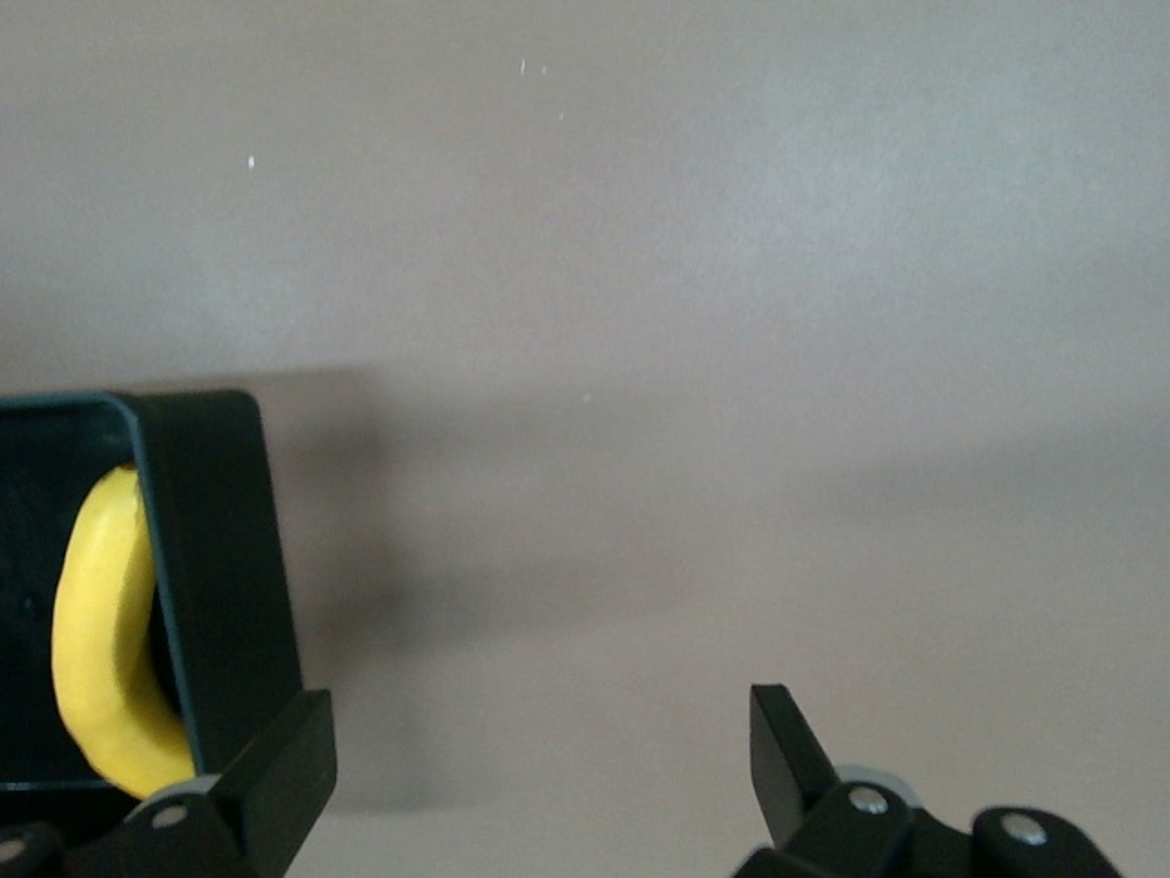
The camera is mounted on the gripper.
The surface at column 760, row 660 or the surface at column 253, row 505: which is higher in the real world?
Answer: surface at column 253, row 505
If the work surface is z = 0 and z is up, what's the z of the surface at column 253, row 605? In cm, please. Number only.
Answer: 4.1
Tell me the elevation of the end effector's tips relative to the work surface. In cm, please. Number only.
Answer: 19.3
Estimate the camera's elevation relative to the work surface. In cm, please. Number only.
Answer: 34.1
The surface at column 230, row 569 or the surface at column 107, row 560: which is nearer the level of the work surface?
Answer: surface at column 107, row 560
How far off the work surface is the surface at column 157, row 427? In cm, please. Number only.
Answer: 8.8
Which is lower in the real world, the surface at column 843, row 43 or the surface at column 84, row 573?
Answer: surface at column 843, row 43
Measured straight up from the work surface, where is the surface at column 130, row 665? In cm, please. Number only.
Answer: 2.6
